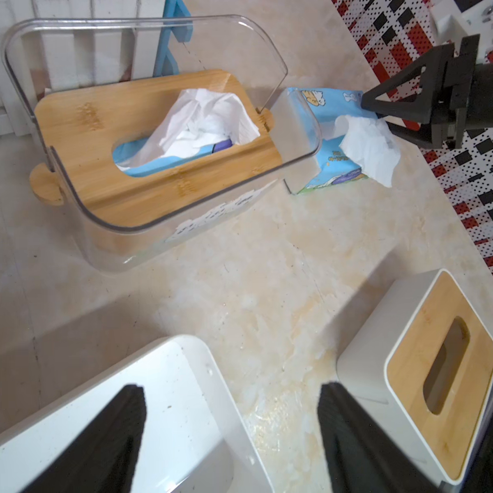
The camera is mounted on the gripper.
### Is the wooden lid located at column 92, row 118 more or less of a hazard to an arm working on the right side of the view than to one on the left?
less

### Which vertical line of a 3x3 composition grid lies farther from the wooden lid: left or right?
right

